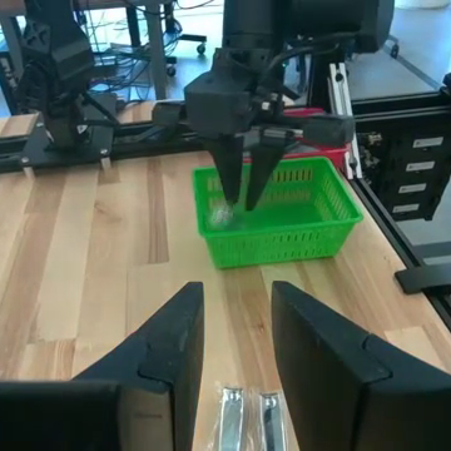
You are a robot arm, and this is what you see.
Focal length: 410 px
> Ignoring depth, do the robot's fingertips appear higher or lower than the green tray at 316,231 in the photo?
In the photo, the robot's fingertips appear lower than the green tray at 316,231.
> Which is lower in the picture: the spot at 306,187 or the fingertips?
In the picture, the fingertips appear lower than the spot at 306,187.
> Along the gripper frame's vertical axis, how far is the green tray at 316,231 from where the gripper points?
It's 7.5 cm down.
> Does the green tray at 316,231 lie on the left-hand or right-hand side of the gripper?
I'm going with right.
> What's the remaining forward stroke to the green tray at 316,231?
Close to 25.9 cm.
